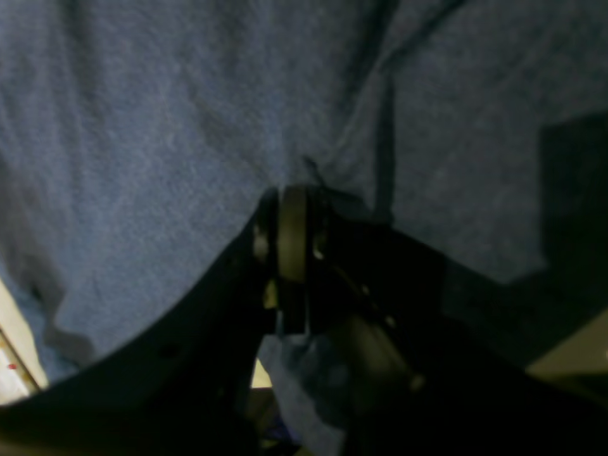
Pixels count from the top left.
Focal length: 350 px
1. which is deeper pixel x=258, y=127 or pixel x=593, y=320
Pixel x=258, y=127.
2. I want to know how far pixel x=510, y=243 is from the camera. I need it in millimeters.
95 mm.
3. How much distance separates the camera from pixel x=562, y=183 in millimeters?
85 mm.
